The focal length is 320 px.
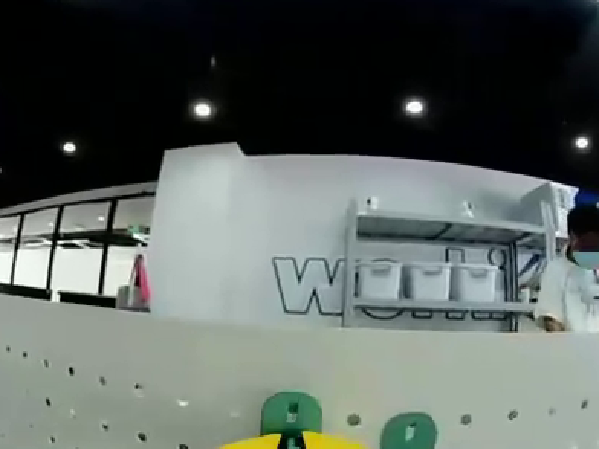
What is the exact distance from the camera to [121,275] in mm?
3212

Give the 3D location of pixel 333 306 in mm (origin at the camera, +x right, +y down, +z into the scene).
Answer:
(274, 640, 2477)

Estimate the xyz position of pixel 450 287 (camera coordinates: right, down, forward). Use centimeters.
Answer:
(98.5, 38.0, 191.7)

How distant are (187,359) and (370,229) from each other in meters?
2.276

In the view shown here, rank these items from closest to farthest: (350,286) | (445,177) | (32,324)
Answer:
(32,324) < (350,286) < (445,177)

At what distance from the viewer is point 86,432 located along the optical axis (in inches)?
4.84

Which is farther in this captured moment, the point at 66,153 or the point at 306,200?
the point at 66,153

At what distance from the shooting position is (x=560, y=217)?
194.2cm

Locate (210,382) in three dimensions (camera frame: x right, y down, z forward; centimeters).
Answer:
(-4.0, 6.8, 12.5)

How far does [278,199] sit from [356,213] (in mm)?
947

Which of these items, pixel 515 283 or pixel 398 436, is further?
pixel 515 283

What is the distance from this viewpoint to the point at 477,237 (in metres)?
2.315

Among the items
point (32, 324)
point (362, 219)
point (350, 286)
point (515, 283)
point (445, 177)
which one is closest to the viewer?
point (32, 324)

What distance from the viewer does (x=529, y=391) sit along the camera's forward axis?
10.6 centimetres

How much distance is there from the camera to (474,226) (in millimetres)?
2094

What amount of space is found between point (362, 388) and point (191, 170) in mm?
2858

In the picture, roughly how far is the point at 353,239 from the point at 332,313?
2.669ft

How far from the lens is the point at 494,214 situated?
2545 mm

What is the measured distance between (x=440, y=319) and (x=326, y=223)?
4.003ft

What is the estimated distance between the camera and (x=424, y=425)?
0.109 metres

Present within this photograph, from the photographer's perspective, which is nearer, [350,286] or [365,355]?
[365,355]

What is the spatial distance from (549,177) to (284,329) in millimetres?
3625

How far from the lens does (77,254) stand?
3404mm
